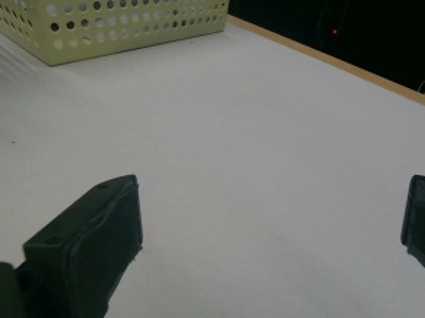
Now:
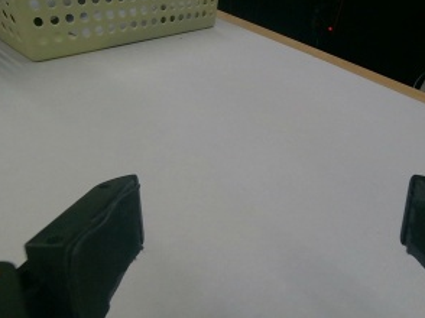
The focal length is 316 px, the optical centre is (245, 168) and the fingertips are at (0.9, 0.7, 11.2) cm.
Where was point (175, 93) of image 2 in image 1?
[188, 98]
